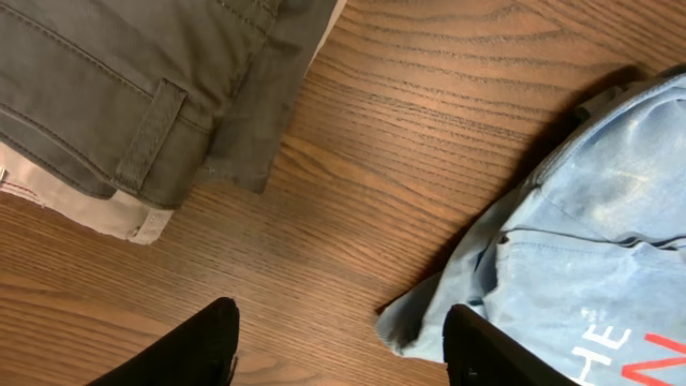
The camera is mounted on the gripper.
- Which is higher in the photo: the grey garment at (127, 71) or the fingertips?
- The grey garment at (127, 71) is higher in the photo.
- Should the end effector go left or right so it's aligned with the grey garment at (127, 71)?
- Left, no doubt.
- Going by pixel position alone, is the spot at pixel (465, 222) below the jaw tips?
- No.
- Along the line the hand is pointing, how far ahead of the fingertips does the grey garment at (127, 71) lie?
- 6.9 cm ahead.
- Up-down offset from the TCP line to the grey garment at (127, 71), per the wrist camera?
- The grey garment at (127, 71) is 5.6 cm up.
